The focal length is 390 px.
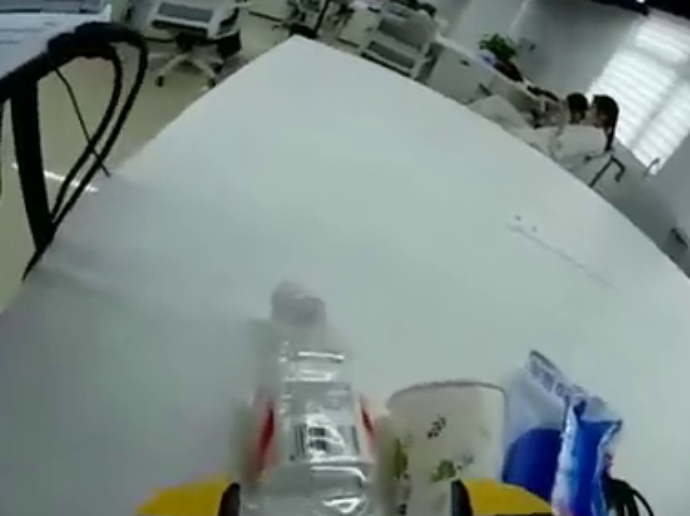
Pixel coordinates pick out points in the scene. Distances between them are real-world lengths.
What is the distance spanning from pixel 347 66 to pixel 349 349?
73.5 centimetres

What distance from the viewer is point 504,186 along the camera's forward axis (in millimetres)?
627

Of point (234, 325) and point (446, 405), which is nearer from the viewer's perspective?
point (446, 405)

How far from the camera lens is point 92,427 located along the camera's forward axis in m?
0.155

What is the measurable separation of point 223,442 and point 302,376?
6.3cm

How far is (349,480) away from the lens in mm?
145

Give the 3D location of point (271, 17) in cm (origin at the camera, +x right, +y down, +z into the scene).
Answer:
(-86.1, -292.7, 393.4)

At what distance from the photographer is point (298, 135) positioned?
1.494 ft

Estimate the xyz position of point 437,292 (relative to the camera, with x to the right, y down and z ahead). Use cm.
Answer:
(8.3, 3.0, 33.9)

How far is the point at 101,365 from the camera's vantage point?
0.594 feet

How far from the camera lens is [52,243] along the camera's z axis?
220 mm

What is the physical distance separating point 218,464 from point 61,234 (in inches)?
7.91

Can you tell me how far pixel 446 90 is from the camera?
2930 millimetres

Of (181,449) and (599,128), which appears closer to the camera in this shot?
(181,449)

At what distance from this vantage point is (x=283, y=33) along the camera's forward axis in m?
3.862

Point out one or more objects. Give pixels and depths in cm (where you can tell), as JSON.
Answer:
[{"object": "white table", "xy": [349, 190], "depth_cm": 40.5}, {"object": "blue-and-white plastic packet", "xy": [564, 460], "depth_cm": 21.2}, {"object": "clear plastic water bottle", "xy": [305, 454]}, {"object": "white paper cup", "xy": [440, 454], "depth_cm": 16.5}]

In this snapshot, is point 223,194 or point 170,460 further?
point 223,194

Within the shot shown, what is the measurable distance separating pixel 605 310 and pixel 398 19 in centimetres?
292.8
